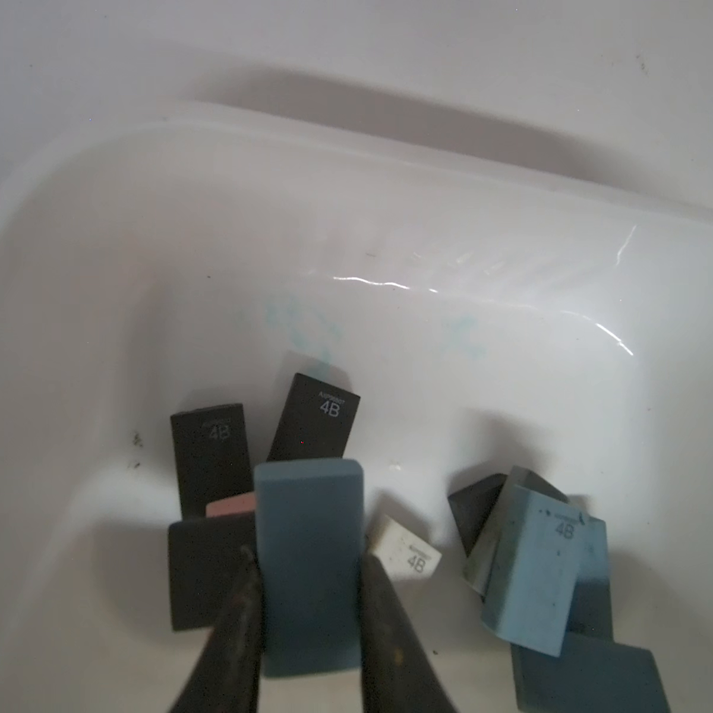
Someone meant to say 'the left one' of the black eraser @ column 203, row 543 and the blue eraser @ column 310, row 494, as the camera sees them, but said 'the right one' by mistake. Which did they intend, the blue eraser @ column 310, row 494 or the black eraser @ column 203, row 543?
The black eraser
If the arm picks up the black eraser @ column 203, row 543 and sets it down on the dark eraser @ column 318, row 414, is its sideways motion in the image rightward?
Yes
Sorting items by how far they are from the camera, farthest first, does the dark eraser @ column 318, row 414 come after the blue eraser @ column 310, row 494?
No
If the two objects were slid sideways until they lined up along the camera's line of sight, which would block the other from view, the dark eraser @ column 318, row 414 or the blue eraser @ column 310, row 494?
The blue eraser
